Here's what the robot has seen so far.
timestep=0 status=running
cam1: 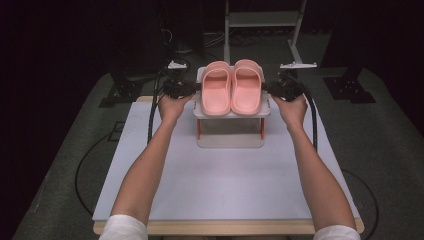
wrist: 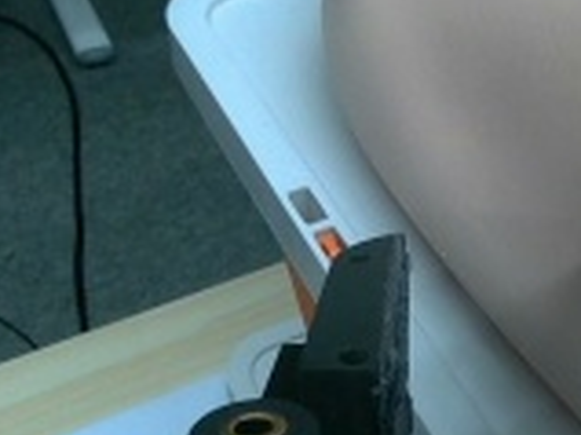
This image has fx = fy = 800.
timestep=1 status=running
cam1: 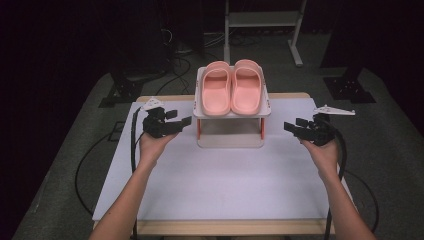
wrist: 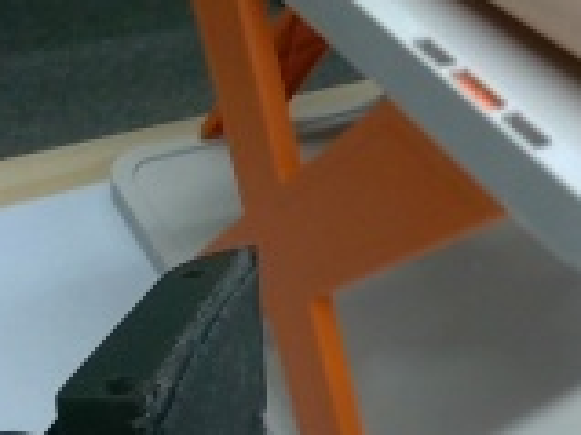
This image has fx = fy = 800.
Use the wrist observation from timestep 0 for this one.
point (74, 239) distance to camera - 1.317 meters
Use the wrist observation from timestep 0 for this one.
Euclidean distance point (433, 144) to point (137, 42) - 1.608 meters
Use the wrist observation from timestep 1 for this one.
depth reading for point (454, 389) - 0.293 meters
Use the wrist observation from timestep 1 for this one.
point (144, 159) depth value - 0.379 meters
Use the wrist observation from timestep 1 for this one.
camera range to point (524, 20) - 0.153 meters
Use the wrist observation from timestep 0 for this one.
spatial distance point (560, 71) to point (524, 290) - 0.035 meters
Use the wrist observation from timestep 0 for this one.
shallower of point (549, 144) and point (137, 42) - Point (549, 144)
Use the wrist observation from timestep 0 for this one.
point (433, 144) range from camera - 0.139 meters
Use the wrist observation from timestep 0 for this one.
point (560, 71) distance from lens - 0.114 meters
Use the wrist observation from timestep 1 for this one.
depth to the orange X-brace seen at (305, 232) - 0.208 meters
